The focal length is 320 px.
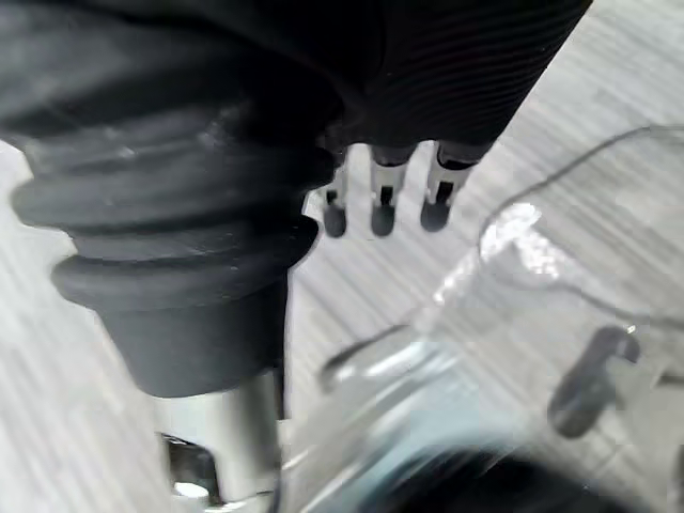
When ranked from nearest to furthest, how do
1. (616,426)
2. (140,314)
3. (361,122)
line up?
(140,314) < (361,122) < (616,426)

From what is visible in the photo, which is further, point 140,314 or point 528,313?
point 528,313

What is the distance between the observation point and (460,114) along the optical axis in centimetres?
9.0

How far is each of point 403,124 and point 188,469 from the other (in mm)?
104

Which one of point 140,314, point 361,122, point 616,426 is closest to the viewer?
point 140,314

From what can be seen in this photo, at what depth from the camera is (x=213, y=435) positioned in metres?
0.076

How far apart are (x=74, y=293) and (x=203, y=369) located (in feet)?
0.093

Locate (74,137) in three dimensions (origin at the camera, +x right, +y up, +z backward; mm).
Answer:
(-40, 20, -49)

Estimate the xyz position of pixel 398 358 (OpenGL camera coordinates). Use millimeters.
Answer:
(118, -163, -590)

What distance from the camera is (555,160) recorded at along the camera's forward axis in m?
0.566

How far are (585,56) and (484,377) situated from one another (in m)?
0.599

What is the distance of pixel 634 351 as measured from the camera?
20.42 inches

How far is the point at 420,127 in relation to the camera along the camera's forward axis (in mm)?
92

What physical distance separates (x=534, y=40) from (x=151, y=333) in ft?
0.338

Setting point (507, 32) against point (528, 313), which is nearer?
point (507, 32)

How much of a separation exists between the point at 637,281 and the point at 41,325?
1185mm

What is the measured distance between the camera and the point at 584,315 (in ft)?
1.774

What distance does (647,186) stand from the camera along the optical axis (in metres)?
0.536

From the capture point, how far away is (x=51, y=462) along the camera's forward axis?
69.0cm

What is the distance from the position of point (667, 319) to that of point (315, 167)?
27.93 inches

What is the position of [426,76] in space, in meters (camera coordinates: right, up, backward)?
(0.021, 0.044, -0.074)

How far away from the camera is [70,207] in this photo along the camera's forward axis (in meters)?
0.056
